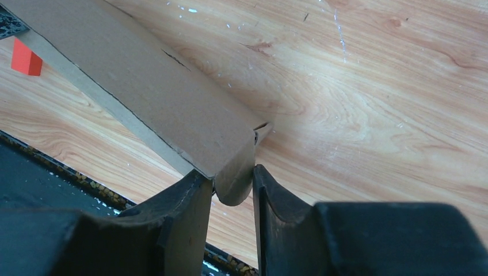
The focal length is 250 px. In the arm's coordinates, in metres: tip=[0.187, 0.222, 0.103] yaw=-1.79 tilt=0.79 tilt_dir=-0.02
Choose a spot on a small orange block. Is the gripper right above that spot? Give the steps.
Small orange block: at (26, 64)
Spot straight below the gripper: (231, 166)
Gap right in the picture ≈ -0.249 m
Gap up in the picture ≈ 0.086 m
Picture right, in the arm's axes = (cos(yaw), sin(yaw)) = (cos(-1.79), sin(-1.79)) = (-0.217, -0.976)
Picture up, in the arm's axes = (-sin(yaw), cos(yaw)) = (0.976, -0.217)
Move = gap right × picture right + gap up × picture up = -0.249 × (-0.217, -0.976) + 0.086 × (0.976, -0.217) = (0.138, 0.224) m
Target = tip + move = (0.187, 0.222) + (0.138, 0.224) = (0.325, 0.446) m
Length of the move = √(0.138² + 0.224²) = 0.263 m
Lined up (within 0.02 m)? 0.263 ≥ 0.02, so no
